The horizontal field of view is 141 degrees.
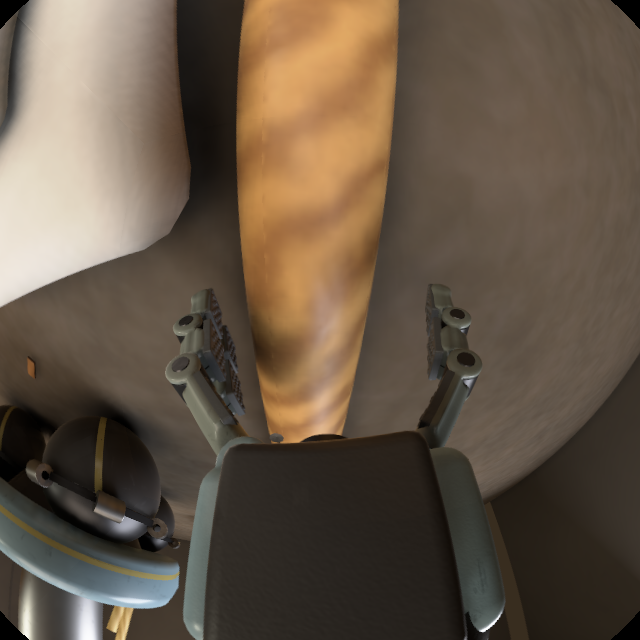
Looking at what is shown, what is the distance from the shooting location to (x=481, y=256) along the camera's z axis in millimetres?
181

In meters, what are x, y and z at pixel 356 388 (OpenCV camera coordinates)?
(0.037, 0.070, 0.259)

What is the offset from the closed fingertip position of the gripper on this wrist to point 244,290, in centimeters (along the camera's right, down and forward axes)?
(-5.7, -1.4, 3.6)

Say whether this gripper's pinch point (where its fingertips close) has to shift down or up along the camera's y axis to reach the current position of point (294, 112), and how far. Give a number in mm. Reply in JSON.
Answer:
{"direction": "up", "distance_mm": 62}

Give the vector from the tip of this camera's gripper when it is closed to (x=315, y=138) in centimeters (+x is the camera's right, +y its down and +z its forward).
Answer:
(-0.4, -5.4, -7.3)

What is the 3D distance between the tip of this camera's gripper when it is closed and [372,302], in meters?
0.065

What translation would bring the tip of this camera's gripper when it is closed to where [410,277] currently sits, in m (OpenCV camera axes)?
(0.066, -0.025, 0.042)

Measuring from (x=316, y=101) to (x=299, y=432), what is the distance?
0.189 m

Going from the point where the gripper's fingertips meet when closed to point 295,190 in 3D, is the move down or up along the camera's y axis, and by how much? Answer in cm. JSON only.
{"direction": "up", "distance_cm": 3.9}

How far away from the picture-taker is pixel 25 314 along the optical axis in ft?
0.527

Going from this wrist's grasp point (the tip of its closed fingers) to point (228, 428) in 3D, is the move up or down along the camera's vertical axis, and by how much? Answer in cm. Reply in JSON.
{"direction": "down", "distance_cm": 3.8}

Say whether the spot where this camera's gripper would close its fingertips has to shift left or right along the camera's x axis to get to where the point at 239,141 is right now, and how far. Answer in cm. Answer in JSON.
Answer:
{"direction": "left", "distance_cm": 3.6}

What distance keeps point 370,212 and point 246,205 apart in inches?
2.00

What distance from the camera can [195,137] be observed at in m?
0.116

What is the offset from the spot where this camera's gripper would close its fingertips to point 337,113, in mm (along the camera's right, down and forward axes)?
(3, -62, -78)

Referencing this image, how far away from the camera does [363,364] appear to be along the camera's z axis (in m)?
0.239

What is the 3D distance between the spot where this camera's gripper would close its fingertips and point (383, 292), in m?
0.068

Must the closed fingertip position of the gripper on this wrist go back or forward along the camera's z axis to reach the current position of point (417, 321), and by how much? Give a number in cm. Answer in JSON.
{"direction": "forward", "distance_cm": 6.8}

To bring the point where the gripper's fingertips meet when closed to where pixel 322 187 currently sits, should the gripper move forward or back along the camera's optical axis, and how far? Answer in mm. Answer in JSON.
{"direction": "back", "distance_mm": 62}
